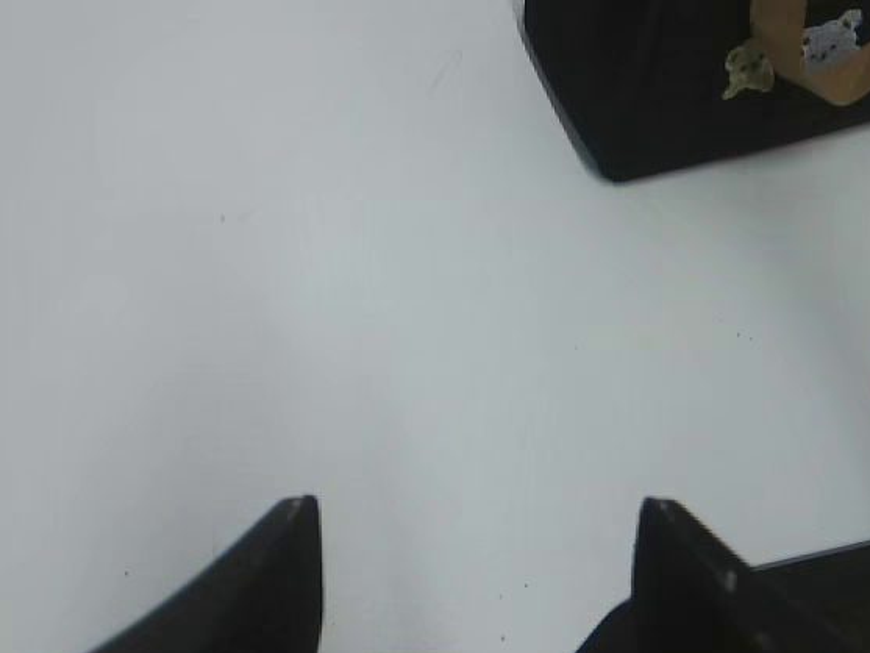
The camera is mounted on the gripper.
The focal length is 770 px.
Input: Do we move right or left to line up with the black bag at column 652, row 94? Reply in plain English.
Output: Right for the black bag at column 652, row 94.
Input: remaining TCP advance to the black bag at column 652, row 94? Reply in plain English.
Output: Around 343 millimeters to go.
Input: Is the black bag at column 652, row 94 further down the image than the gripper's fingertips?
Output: No.
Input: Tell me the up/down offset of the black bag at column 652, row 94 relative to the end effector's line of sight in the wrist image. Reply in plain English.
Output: 51 millimeters up relative to the gripper axis.
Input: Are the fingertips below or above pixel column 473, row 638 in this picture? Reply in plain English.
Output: The fingertips appear above pixel column 473, row 638 in the picture.
